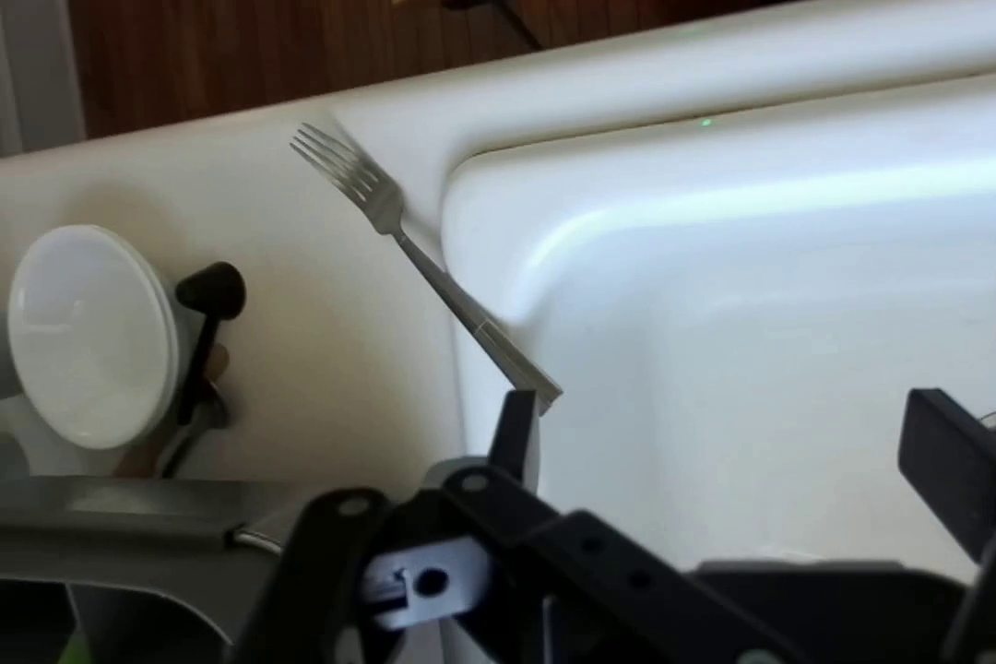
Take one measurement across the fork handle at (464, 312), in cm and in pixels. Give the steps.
True span ≈ 12.6 cm
Endpoints: (394, 238), (551, 403)
Span in pixels = sqrt((551 - 394)^2 + (403 - 238)^2) = 228 px
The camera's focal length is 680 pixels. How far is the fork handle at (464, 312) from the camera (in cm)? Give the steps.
Distance = focal length * true span / span in pixels = 680 * 12.6 / 228 = 37.6 cm
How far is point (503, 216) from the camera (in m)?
0.343
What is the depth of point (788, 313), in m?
0.348
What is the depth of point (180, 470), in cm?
46.3
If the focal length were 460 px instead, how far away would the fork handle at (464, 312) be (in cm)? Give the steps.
Distance = focal length * true span / span in pixels = 460 * 12.6 / 228 = 25.4 cm
